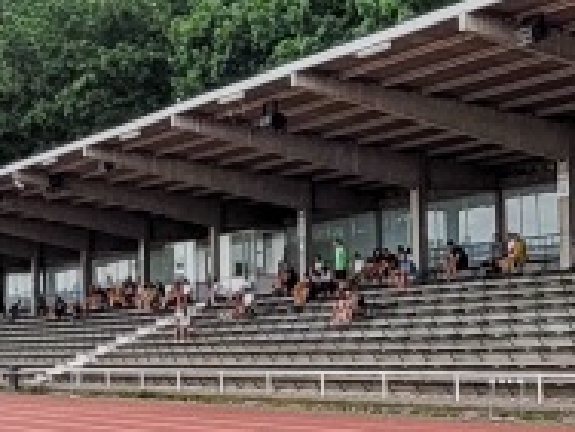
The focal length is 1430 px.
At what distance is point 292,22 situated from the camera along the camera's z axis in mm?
48069

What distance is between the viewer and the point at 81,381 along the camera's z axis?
40.4 m

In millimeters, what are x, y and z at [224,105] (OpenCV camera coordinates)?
(-1415, -2495, 32686)

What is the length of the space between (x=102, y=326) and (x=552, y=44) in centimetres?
2543

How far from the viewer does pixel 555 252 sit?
35.6 meters

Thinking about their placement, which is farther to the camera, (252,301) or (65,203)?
(65,203)

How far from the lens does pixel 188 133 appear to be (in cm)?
3538

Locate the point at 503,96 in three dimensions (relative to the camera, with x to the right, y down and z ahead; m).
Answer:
(4.48, -2.48, 29.68)

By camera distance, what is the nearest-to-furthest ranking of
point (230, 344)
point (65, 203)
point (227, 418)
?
1. point (227, 418)
2. point (230, 344)
3. point (65, 203)

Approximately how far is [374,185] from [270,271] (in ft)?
18.3

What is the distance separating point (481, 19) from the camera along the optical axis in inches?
949

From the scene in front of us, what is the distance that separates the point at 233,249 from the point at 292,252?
3044 millimetres

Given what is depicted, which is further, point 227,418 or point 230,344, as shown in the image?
point 230,344

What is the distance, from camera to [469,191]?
3788cm

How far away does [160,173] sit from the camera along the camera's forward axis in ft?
132

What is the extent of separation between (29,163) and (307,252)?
8.57 meters

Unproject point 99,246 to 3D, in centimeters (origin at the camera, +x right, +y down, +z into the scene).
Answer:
(-729, 120, 5604)

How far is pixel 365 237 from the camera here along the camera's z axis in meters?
43.1

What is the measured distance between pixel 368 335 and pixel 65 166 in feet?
46.7

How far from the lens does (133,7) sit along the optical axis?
5852 centimetres

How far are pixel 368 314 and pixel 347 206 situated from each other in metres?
9.85

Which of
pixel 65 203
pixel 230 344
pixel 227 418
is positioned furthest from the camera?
pixel 65 203

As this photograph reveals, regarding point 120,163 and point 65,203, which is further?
point 65,203
